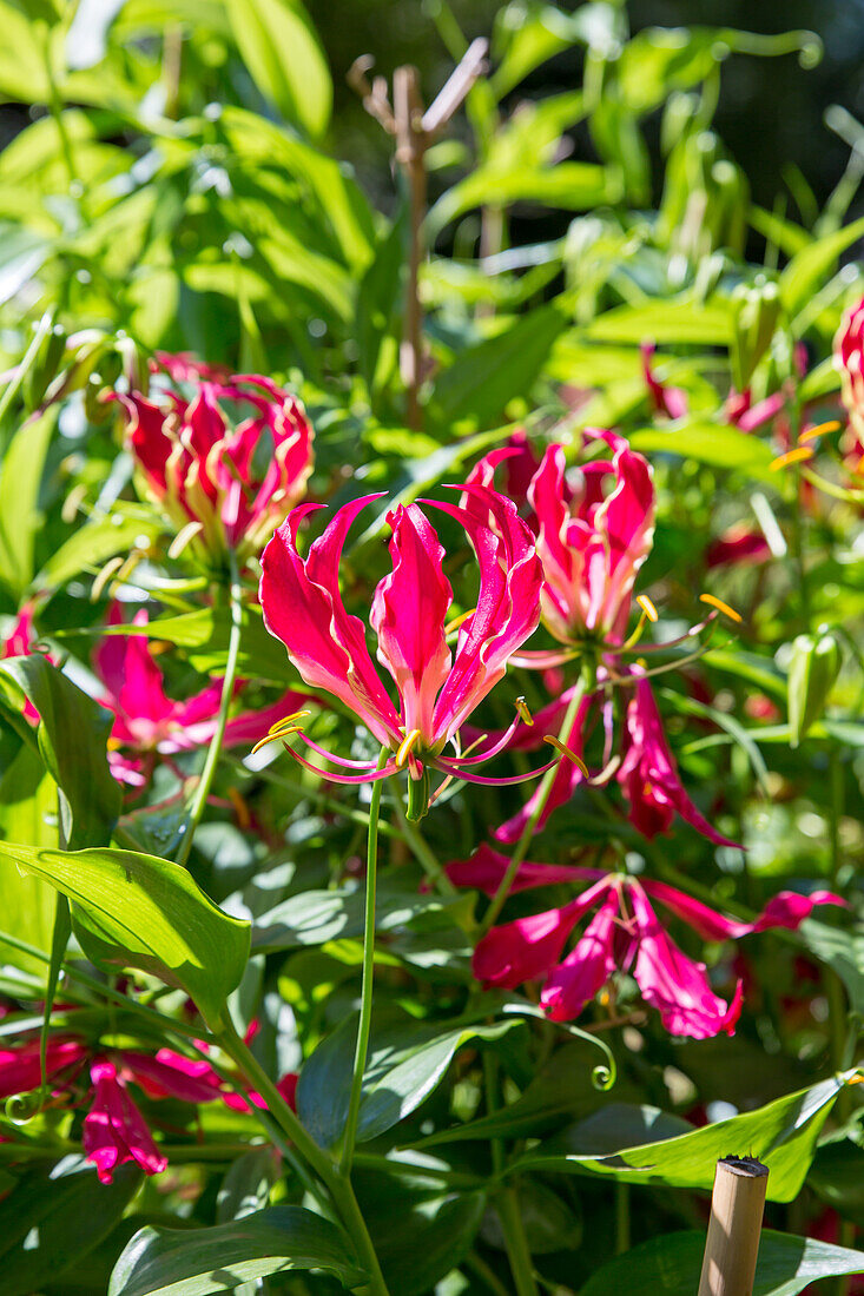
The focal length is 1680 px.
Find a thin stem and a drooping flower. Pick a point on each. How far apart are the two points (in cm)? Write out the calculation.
Thin stem: pixel (365, 977), depth ≈ 48.1 cm
Drooping flower: pixel (614, 940), depth ≈ 61.1 cm
Offset in the image plane ≈ 8.6 cm
Depth offset = 61.1 − 48.1 = 13.0 cm
Total distance = √(offset in the image plane² + depth offset²) = √(8.6² + 13.0²) = 15.6 cm
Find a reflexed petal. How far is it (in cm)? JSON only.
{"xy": [322, 619], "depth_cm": 47.0}
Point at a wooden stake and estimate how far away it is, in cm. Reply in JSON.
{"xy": [410, 159], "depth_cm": 72.8}
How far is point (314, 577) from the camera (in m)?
0.464
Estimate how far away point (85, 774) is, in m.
0.530
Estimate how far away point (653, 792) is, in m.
0.590
